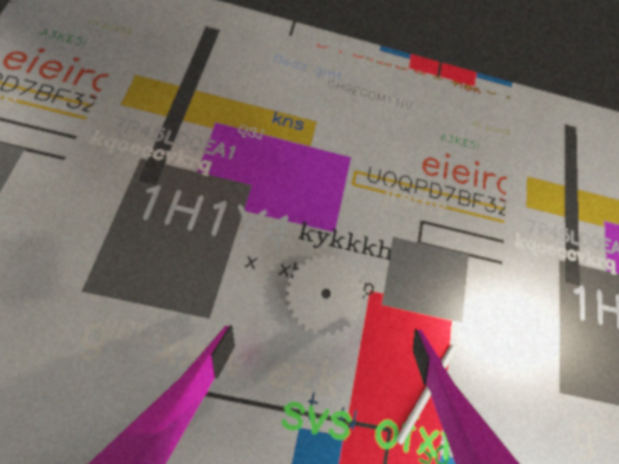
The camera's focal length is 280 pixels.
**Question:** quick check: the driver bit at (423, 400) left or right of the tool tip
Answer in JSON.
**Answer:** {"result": "right"}

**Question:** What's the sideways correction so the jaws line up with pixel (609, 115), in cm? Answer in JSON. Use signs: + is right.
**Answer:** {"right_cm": 27.3}

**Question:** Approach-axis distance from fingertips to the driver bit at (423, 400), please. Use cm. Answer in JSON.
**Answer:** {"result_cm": 2.4}

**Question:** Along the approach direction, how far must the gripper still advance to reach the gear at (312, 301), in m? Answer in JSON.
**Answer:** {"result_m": 0.034}

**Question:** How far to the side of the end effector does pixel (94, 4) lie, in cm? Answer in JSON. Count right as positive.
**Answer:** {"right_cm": -20.4}

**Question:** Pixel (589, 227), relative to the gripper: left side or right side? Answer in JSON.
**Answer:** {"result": "right"}

